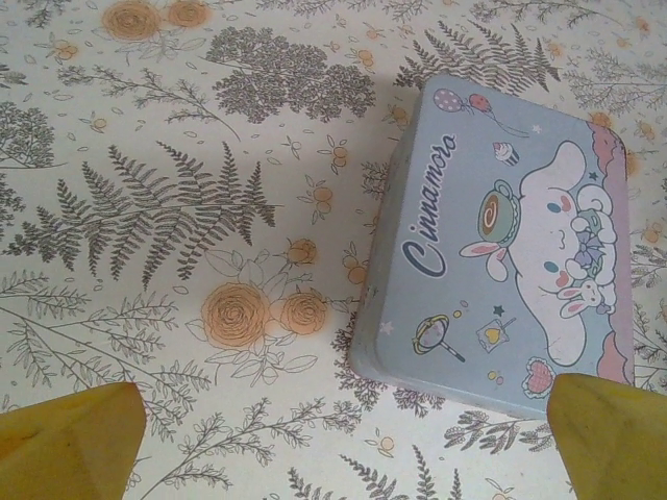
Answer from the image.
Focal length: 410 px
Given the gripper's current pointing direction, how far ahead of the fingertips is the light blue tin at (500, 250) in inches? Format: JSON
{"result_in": 4.5}
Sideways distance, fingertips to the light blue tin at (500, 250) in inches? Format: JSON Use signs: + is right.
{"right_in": 3.2}
